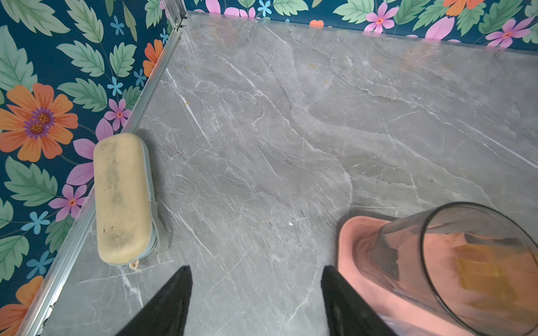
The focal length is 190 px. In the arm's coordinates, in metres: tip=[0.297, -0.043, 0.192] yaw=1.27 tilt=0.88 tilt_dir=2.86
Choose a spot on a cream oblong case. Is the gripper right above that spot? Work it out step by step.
Cream oblong case: at (131, 233)
Where the gripper would land: (259, 265)
Gap right in the picture ~ -0.162 m
Gap up in the picture ~ 0.038 m
Picture right, in the arm's axes = (cos(yaw), sin(yaw)) = (cos(1.27), sin(1.27)) = (0.296, 0.955)
Picture up, in the arm's axes = (-sin(yaw), cos(yaw)) = (-0.955, 0.296)
Move = gap right * picture right + gap up * picture up = -0.162 * (0.296, 0.955) + 0.038 * (-0.955, 0.296) = (-0.084, -0.143) m
Goal = tip + move = (0.297, -0.043) + (-0.084, -0.143) = (0.213, -0.186) m
Distance to move = sqrt((-0.084)**2 + (-0.143)**2) = 0.166 m
Lined up (within 0.02 m)? 0.166 >= 0.02, so no
